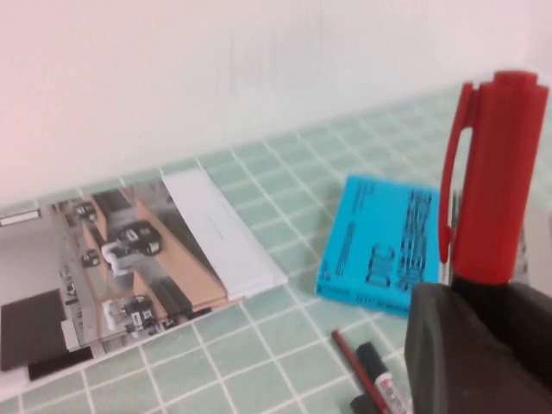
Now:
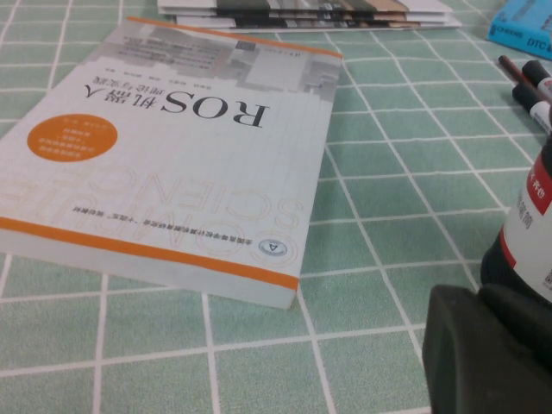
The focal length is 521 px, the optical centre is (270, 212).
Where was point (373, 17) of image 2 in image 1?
[192, 310]
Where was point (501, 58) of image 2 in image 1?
[334, 333]
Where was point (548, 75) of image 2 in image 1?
[384, 368]
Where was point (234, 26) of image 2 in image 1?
[27, 382]
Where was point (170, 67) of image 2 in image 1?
out of view
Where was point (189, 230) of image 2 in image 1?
out of view
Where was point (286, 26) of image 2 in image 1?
[92, 356]
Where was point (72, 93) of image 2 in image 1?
out of view
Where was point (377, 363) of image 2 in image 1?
out of view
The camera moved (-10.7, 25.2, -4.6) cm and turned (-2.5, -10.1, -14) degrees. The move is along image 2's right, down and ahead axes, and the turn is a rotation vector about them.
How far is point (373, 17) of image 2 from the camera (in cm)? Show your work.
In image 1: (192, 310)
Lens distortion: small
Without the rotation = (192, 310) rotated by (2.5, 10.1, 14) degrees = (266, 275)
Parallax in y = 275 − 17 = 258 px
Pixels from centre = 275 − 212 = 63 px
Depth = (focal length × move down − pixels from centre × move ahead) ÷ parallax = (521 × 25.2 − 63 × (-4.6)) ÷ 258 = (13129.2 − (-289.8)) ÷ 258 = 13419 ÷ 258 = 52.0 cm
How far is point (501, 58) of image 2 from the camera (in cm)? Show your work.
In image 1: (334, 333)
Lens distortion: small
Without the rotation = (334, 333) rotated by (2.5, 10.1, 14) degrees = (398, 336)
Parallax in y = 336 − 58 = 278 px
Pixels from centre = 336 − 212 = 124 px
Depth = (focal length × move down − pixels from centre × move ahead) ÷ parallax = (521 × 25.2 − 124 × (-4.6)) ÷ 278 = (13129.2 − (-570.4)) ÷ 278 = 13699.6 ÷ 278 = 49.3 cm
